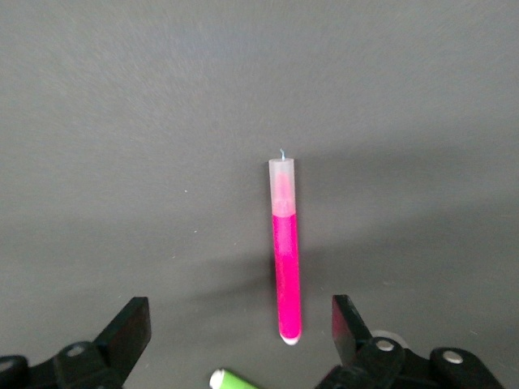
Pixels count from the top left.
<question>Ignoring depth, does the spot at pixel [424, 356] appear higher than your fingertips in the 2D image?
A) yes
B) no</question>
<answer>B</answer>
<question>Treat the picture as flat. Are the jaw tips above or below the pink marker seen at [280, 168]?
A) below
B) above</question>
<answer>A</answer>
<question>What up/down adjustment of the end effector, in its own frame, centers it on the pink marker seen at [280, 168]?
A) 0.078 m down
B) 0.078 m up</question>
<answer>B</answer>
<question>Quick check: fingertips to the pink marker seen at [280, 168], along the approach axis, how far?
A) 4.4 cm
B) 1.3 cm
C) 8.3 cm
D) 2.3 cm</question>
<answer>A</answer>
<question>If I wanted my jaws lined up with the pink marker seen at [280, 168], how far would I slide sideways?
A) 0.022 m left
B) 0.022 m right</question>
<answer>B</answer>
